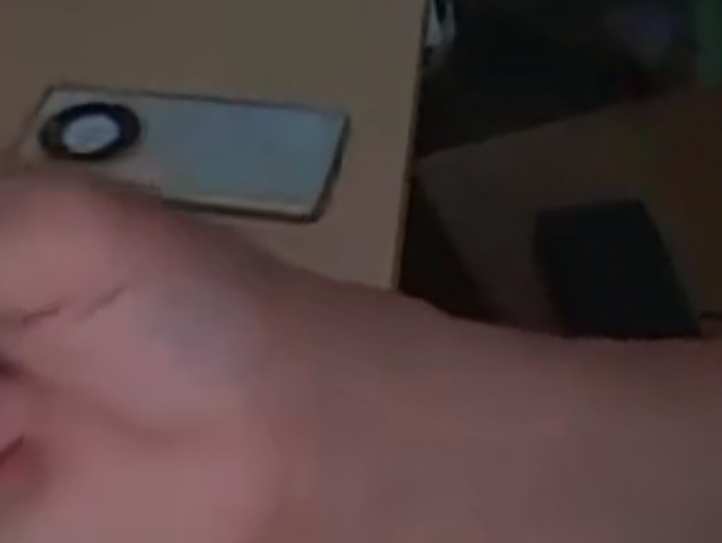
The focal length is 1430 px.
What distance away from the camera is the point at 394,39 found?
85.1 centimetres

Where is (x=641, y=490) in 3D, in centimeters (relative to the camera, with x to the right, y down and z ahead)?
(6.7, 5.2, 34.2)

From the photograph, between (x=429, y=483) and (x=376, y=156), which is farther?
(x=376, y=156)

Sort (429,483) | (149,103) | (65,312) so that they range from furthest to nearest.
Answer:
(149,103), (429,483), (65,312)

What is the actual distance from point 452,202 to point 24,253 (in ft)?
2.245

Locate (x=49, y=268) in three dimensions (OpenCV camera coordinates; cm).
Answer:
(-5.2, -0.1, 24.1)

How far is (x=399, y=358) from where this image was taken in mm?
302

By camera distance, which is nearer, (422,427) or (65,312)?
(65,312)

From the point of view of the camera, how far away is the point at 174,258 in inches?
10.03

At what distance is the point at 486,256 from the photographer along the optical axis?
36.79 inches

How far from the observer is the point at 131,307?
246mm

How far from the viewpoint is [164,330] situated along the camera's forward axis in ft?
0.821

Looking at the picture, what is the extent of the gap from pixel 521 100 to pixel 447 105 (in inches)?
3.75

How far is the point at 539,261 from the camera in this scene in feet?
3.107

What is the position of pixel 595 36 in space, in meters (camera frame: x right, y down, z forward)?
(0.278, -0.277, 1.669)

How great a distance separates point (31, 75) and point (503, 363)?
63.0 cm

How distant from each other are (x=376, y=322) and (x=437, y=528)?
46mm

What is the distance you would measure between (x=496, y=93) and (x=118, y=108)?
1.037 metres

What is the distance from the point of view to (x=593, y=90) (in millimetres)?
1746

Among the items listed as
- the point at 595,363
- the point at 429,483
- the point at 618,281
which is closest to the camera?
the point at 429,483

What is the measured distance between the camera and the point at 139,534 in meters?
0.267

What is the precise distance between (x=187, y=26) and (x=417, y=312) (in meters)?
0.585

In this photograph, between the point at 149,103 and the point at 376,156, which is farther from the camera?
the point at 376,156
